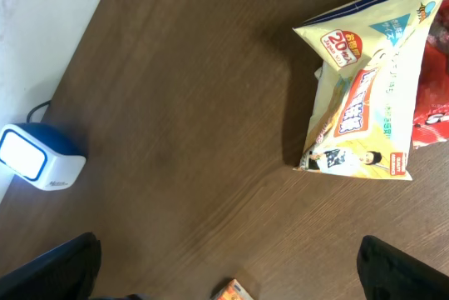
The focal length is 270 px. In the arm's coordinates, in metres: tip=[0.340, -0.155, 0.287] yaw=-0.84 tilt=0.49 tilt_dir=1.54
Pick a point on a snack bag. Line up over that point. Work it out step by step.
Snack bag: at (366, 37)
Going straight down, the gripper lands at: (303, 158)
Gap right in the picture ≈ 0.057 m
Gap up in the picture ≈ 0.121 m
Picture right, in the arm's axes = (cos(yaw), sin(yaw)) = (cos(-0.84), sin(-0.84)) = (0.667, -0.745)
Picture up, in the arm's axes = (-sin(yaw), cos(yaw)) = (0.745, 0.667)
Move = gap right × picture right + gap up × picture up = 0.057 × (0.667, -0.745) + 0.121 × (0.745, 0.667) = (0.128, 0.038) m
Target = tip + move = (0.340, -0.155) + (0.128, 0.038) = (0.468, -0.117) m
Distance to move = √(0.128² + 0.038²) = 0.134 m
Already lined up (within 0.02 m)? 0.134 ≥ 0.02, so no
